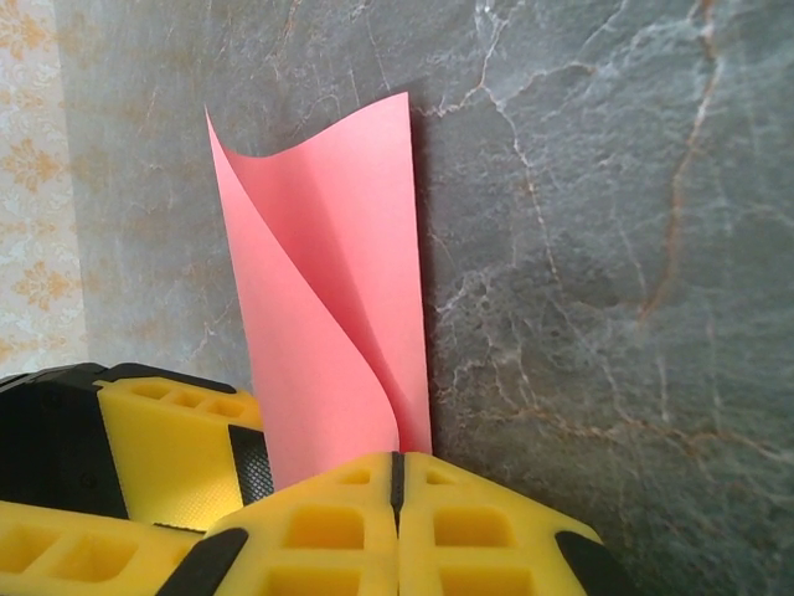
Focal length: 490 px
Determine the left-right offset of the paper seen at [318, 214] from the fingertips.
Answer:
2.0 centimeters left, roughly.
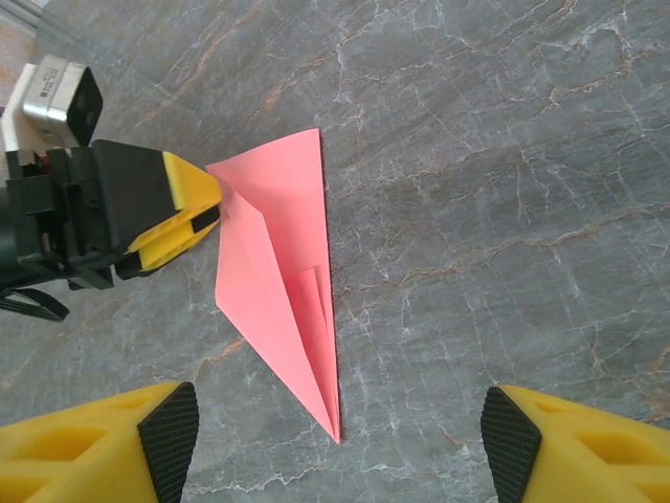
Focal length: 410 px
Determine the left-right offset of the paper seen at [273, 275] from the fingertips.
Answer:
4.2 centimeters left, roughly.
